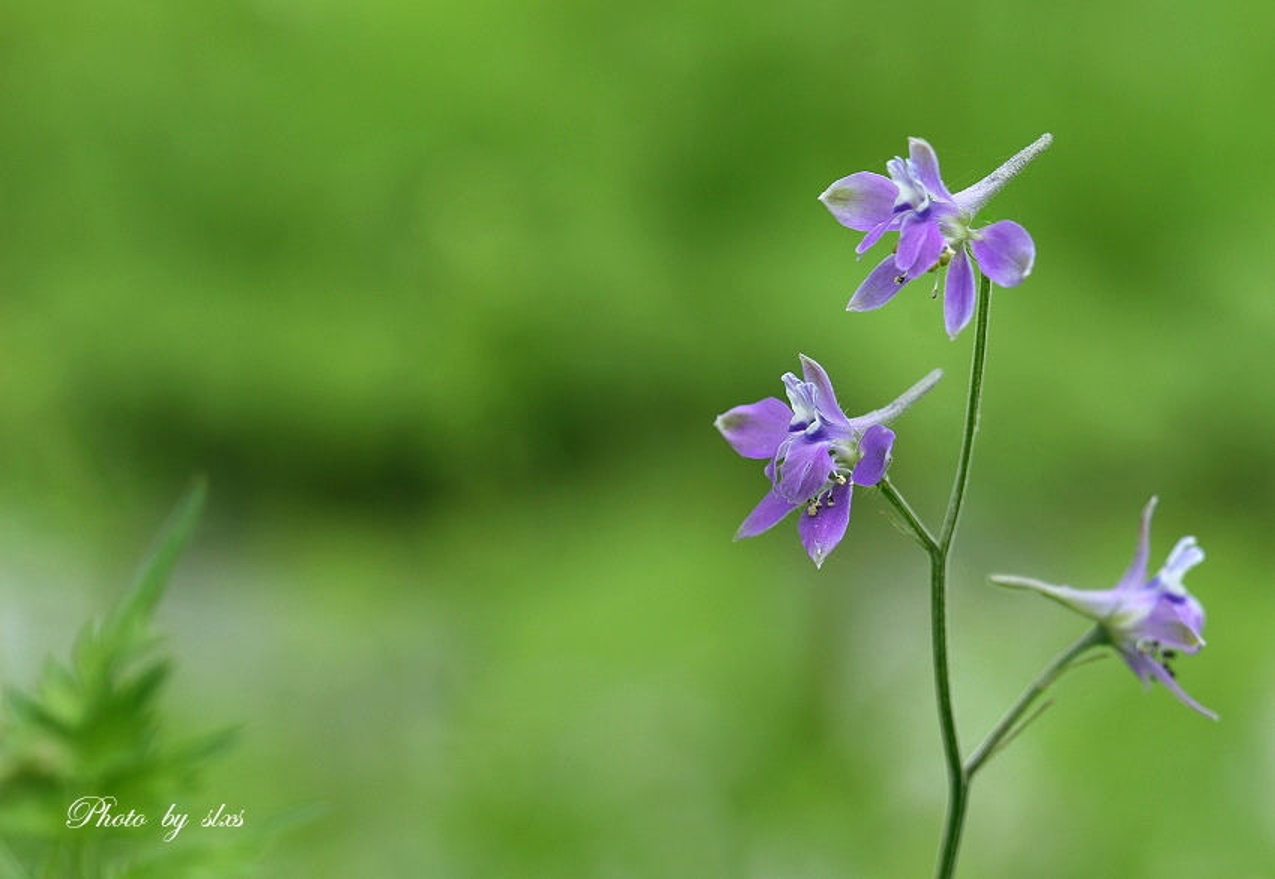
**Question:** Using depth, how far is the delphinium flower seen at <815, 453> from the spot at <843, 435> (m)?
**Answer:** 0.007

**Question:** Guess how far the purple flower seen at <933, 228> is from the lens. Measure in m.
**Answer:** 0.239

**Question:** distance the purple flower seen at <933, 228> and the spot at <875, 201>
Measure in m.
**Answer:** 0.010

**Question:** What distance is the delphinium flower seen at <815, 453> from the camera at (m)?
**Answer:** 0.243

**Question:** Distance of the spot at <1146, 612> from the lens (m)?
**Answer:** 0.266

**Question:** Checking: how far is the spot at <828, 473> from my camera right now (m)?
**Answer:** 0.243

